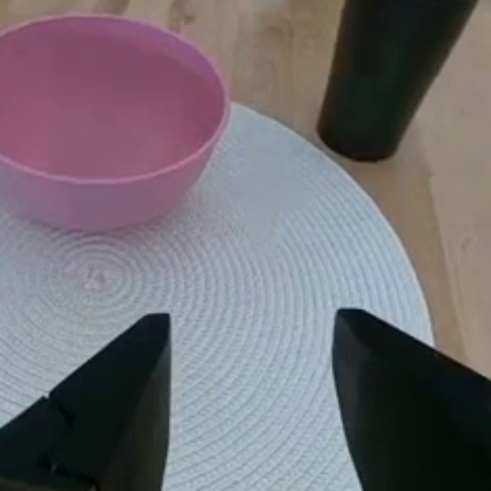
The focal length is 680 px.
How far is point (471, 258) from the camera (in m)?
0.412
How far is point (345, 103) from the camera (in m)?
0.442
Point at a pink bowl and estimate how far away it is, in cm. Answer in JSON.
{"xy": [90, 95], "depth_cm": 43.0}
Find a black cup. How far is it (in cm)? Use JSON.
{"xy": [379, 28], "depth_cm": 39.0}
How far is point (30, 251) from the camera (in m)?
0.376
